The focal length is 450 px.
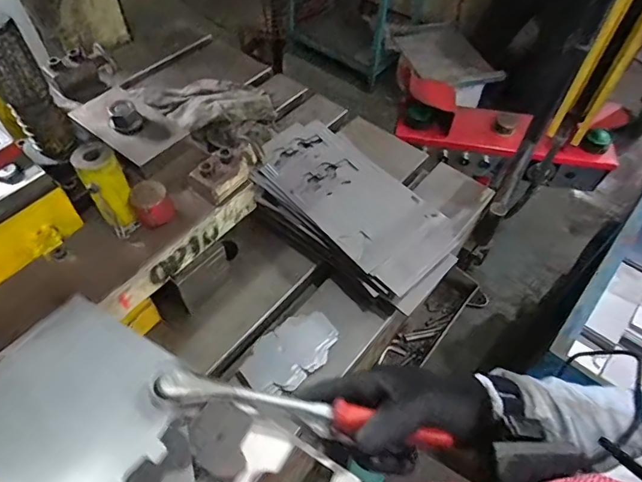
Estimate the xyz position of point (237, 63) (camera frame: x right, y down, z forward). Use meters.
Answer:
(-0.188, -0.399, 1.012)

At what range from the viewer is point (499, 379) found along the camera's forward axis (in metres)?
0.38

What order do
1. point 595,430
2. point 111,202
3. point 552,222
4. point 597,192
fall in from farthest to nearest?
point 552,222, point 597,192, point 111,202, point 595,430

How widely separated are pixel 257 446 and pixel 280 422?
2.3 cm

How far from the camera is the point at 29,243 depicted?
18.74 inches

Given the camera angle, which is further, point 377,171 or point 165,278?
point 377,171

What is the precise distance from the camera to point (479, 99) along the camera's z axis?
7.948 feet

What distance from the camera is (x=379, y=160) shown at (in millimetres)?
824

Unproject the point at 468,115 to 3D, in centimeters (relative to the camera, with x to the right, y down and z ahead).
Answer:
(39.2, -33.4, 119.2)

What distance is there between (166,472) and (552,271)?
5.961 feet

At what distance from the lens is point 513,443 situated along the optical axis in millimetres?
328

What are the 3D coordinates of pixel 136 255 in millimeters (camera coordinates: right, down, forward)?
(-203, 15, 500)

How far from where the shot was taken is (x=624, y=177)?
1358mm

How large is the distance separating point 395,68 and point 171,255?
234.1cm

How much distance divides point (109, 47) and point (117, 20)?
61 mm

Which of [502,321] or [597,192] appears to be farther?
[502,321]

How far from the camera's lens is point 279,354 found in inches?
21.70

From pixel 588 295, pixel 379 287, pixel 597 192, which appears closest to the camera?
pixel 379 287

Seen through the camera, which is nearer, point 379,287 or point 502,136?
point 379,287

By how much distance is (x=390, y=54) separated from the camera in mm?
2516

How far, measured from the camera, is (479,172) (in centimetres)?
126.9

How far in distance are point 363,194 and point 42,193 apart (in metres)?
0.39

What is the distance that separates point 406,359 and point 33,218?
642 millimetres
